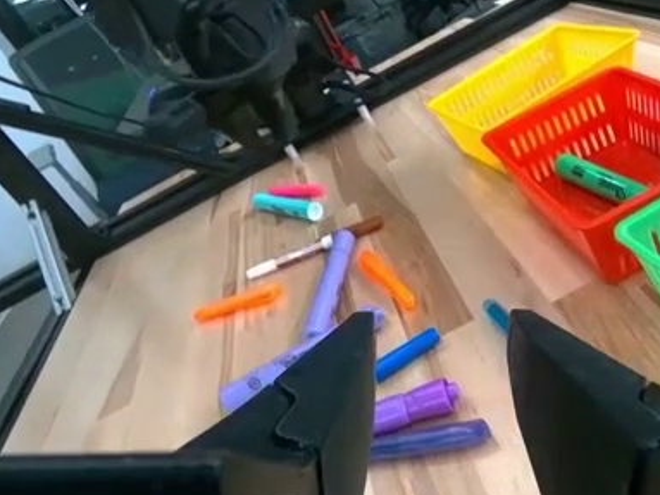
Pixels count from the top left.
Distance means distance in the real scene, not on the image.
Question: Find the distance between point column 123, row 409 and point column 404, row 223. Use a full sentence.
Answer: Point column 404, row 223 lies at a distance from point column 123, row 409 of about 27.1 centimeters.

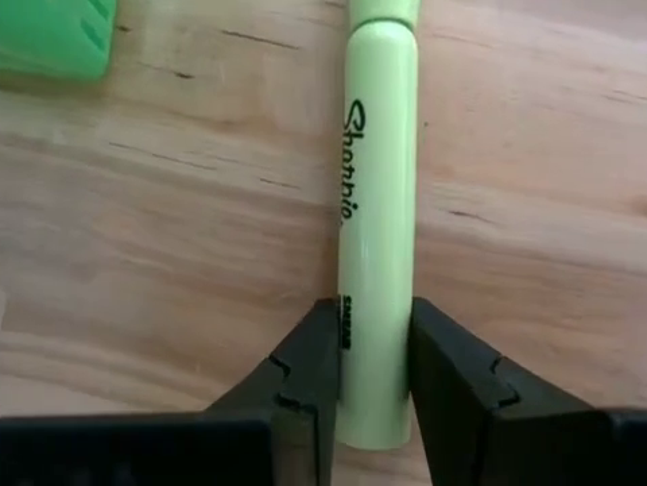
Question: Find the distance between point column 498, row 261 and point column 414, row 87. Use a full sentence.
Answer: Point column 414, row 87 lies at a distance from point column 498, row 261 of about 4.6 centimeters.

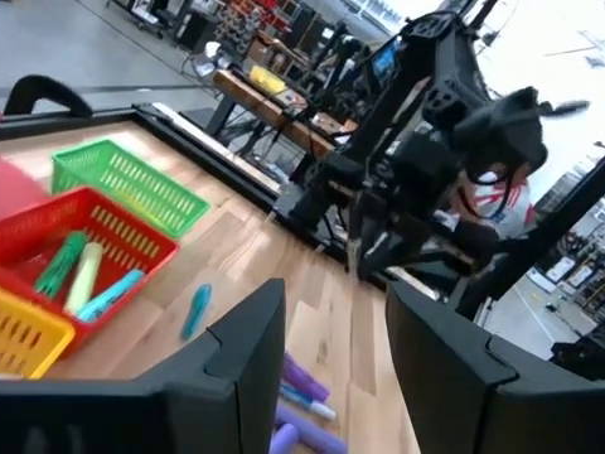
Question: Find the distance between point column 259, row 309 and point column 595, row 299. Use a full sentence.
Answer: Point column 595, row 299 lies at a distance from point column 259, row 309 of about 522.9 centimeters.

